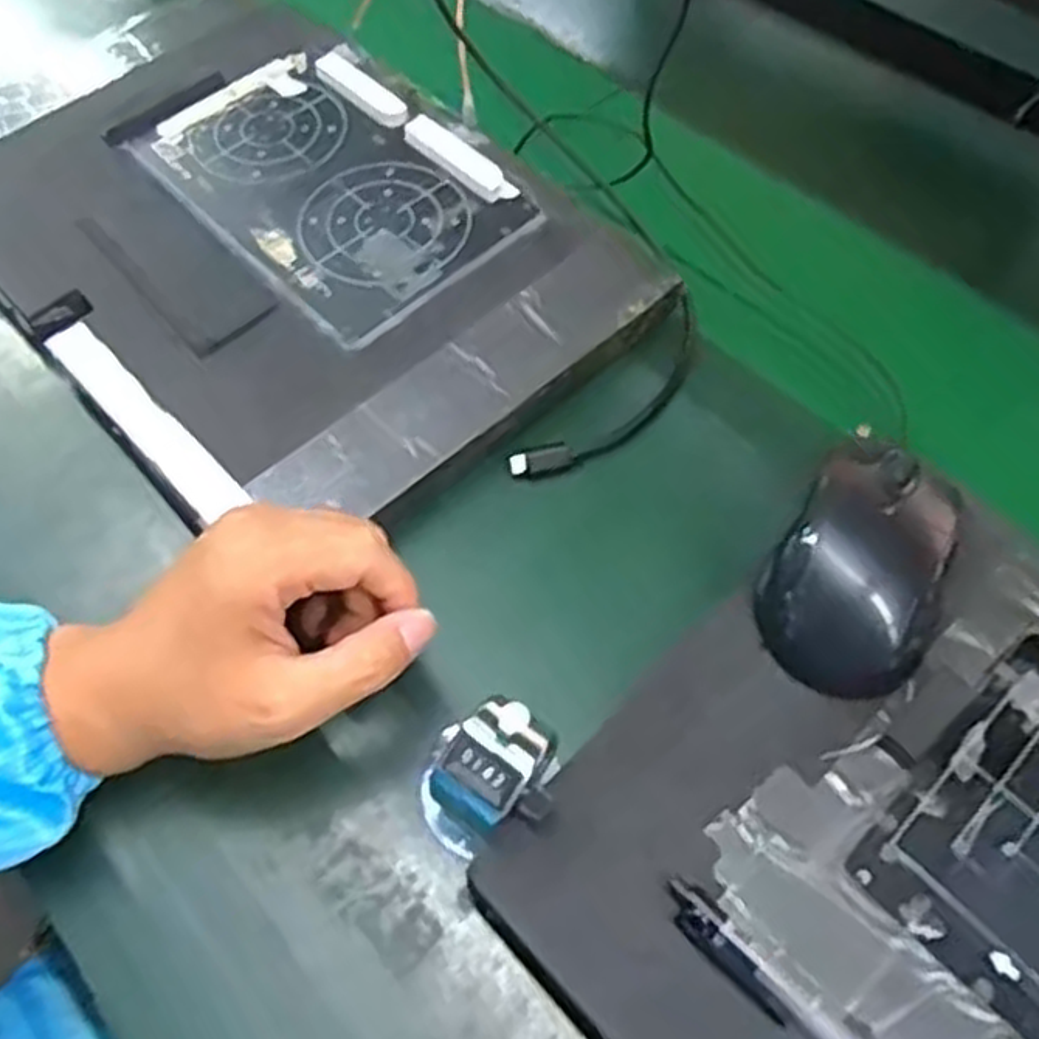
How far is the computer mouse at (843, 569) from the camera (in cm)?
40.0
